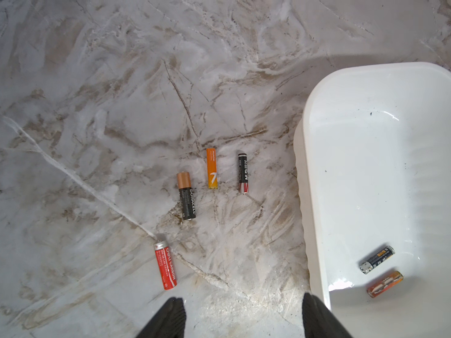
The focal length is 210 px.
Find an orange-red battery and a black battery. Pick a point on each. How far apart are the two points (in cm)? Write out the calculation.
Orange-red battery: pixel (385, 284), depth ≈ 23.8 cm
Black battery: pixel (377, 259), depth ≈ 23.9 cm
Offset in the image plane ≈ 2.7 cm
Depth offset = 23.9 − 23.8 = 0.1 cm
Straight-line distance = √(offset in the image plane² + depth offset²) = √(2.7² + 0.1²) = 2.7 cm
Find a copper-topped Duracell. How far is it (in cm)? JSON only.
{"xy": [186, 195], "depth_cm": 22.2}
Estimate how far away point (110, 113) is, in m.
0.230
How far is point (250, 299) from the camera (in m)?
0.234
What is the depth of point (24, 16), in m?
0.227
